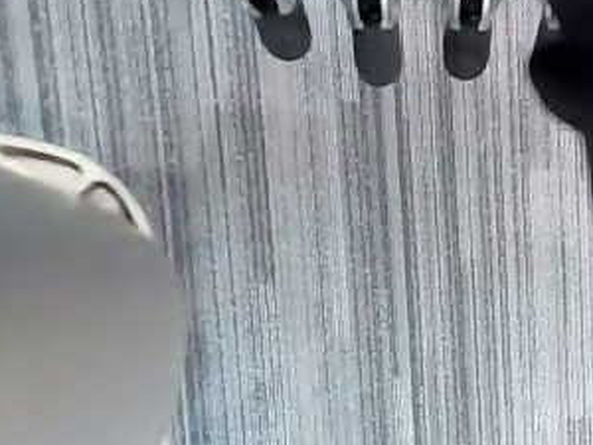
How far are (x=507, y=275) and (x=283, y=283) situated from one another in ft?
0.737

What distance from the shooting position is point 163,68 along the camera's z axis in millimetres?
515

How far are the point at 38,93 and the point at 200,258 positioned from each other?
0.577ft

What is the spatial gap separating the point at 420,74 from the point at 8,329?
1.388 feet

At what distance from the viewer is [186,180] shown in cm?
53.3

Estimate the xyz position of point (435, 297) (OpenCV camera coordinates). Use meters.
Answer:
(0.136, 0.074, 0.584)

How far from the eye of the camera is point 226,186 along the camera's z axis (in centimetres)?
53.8

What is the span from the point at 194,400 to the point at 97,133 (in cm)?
23.6

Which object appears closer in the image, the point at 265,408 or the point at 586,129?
the point at 586,129

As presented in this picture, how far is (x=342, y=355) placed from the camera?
0.579m

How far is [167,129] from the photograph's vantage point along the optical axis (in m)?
0.524

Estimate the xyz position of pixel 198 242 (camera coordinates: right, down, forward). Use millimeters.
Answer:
(-78, 14, 542)

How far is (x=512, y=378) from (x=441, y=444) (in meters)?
0.096

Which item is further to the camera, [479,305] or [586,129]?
[479,305]

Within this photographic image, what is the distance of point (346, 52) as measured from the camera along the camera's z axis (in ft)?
1.736

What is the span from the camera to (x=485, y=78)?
21.81 inches

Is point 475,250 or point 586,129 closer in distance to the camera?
point 586,129

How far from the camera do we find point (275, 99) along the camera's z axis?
1.740 ft

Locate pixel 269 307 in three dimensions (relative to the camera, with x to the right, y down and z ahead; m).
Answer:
(-0.020, 0.073, 0.561)

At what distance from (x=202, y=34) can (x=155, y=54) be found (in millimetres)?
40

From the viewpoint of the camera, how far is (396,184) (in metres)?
0.558
